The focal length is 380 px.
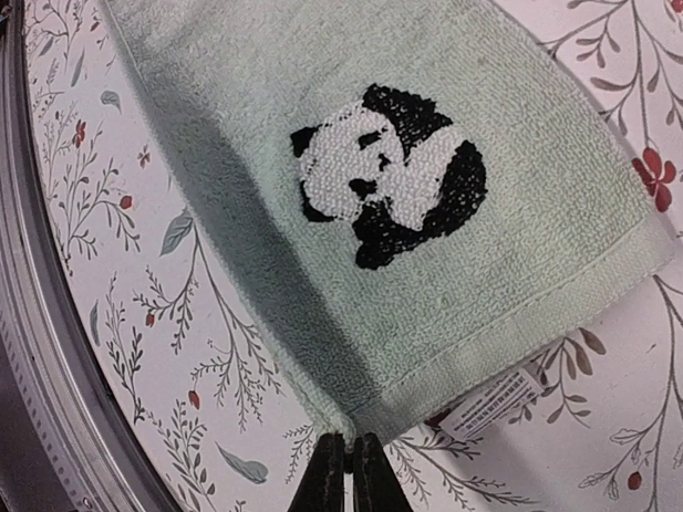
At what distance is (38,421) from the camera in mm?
231

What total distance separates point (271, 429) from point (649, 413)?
14.0 centimetres

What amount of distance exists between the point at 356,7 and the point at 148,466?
27.6cm

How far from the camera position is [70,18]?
0.702 feet

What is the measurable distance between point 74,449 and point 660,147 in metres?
0.371

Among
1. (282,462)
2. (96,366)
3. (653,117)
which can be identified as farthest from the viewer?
(96,366)

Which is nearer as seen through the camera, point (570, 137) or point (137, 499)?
point (570, 137)

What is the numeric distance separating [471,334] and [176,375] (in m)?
0.131

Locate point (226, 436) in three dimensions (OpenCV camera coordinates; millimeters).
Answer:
(-51, 80, 148)

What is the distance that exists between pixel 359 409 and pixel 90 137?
212 mm

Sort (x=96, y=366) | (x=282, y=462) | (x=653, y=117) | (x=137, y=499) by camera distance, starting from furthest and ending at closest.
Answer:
1. (x=96, y=366)
2. (x=137, y=499)
3. (x=282, y=462)
4. (x=653, y=117)

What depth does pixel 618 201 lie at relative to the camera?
9.0cm

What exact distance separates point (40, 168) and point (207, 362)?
213 mm

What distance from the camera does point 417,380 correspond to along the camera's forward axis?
0.367ft

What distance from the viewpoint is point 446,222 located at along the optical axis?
10.9 cm

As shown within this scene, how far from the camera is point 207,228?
0.425ft

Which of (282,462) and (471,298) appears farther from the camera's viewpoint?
(282,462)

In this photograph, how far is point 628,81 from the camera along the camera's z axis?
0.089m

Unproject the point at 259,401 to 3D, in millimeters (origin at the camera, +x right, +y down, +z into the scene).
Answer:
(-33, 58, 141)

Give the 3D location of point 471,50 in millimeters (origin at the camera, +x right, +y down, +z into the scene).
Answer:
(42, -68, 106)

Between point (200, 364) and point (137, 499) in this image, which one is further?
point (137, 499)

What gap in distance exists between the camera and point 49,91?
0.217m

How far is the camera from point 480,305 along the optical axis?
105mm
